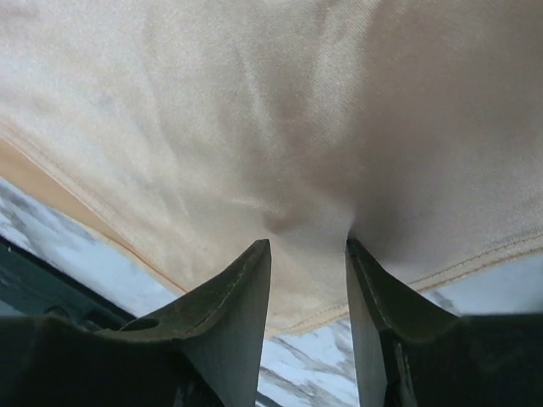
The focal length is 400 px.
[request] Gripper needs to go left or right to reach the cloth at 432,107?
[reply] Right
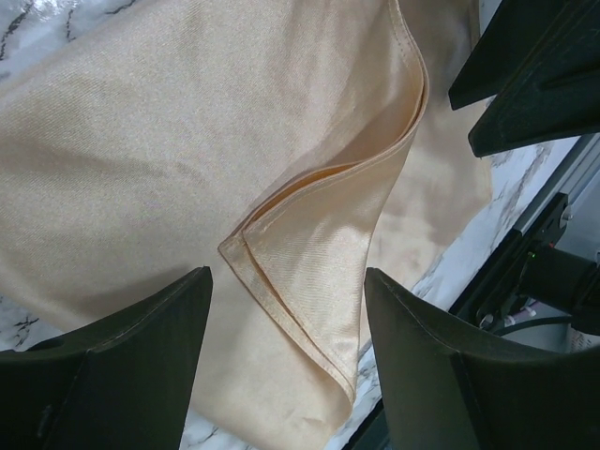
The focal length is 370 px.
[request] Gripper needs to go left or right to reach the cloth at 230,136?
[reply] Left
